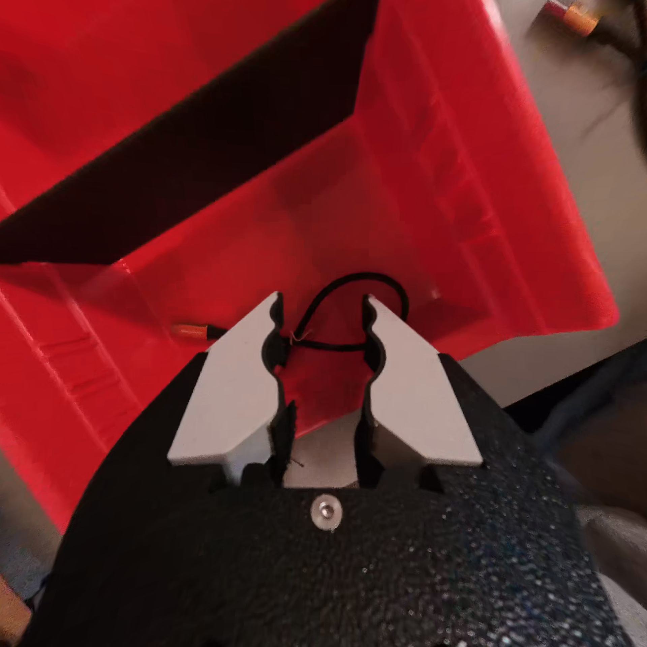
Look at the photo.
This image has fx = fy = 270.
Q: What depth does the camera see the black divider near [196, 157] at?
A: 128 mm
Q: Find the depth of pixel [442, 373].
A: 85 mm
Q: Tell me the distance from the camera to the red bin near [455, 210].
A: 121 mm
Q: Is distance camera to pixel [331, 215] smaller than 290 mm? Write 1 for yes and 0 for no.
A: 1
